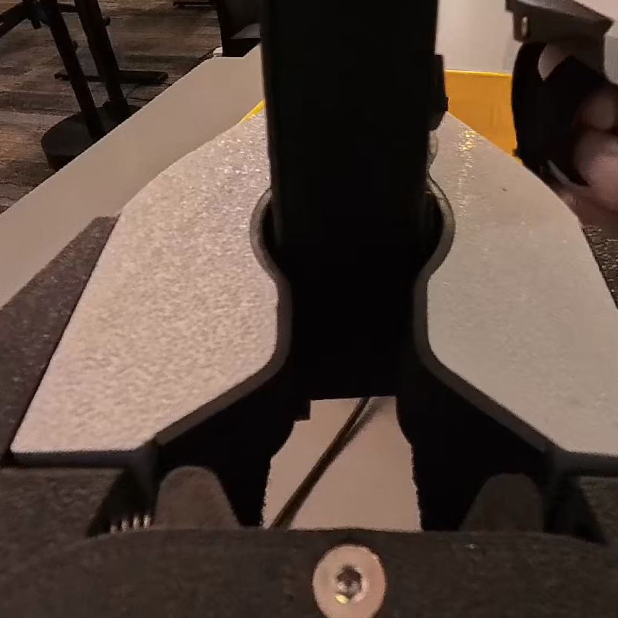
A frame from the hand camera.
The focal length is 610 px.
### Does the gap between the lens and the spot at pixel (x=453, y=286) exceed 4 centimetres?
Yep.

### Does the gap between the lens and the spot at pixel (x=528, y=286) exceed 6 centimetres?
Yep.

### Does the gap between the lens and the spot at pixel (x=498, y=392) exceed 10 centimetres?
Nope.

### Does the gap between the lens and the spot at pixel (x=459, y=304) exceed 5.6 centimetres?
Yep.

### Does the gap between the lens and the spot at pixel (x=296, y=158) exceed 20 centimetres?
Nope.

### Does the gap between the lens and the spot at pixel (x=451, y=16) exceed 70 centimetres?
Yep.

